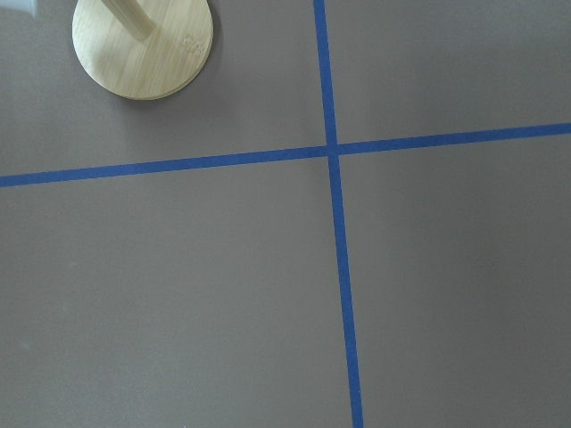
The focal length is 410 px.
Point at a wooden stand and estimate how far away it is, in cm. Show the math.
Pixel: (144, 48)
Edge pixels: (76, 49), (209, 49)
Span in pixels = 209 - 76 = 133 px
Actual span ≈ 12.1 cm
Depth = focal length · actual span / span in pixels = 410 · 12.1 / 133 = 37.3 cm
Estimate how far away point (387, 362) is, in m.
0.38
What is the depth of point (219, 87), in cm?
38.6
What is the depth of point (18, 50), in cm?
38.9
